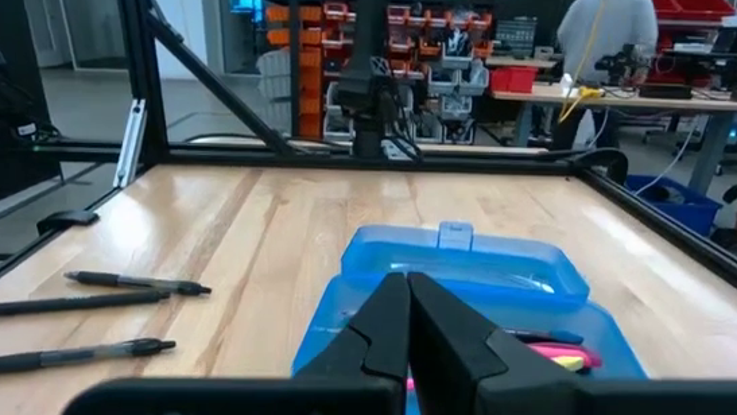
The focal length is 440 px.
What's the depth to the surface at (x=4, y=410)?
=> The surface at (x=4, y=410) sits about 26.9 centimeters away.
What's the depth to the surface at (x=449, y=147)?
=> The surface at (x=449, y=147) sits about 86.7 centimeters away.
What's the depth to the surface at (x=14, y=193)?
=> The surface at (x=14, y=193) sits about 264.5 centimeters away.
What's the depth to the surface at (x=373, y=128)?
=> The surface at (x=373, y=128) sits about 73.2 centimeters away.
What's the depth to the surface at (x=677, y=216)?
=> The surface at (x=677, y=216) sits about 257.2 centimeters away.
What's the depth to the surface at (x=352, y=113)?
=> The surface at (x=352, y=113) sits about 72.9 centimeters away.
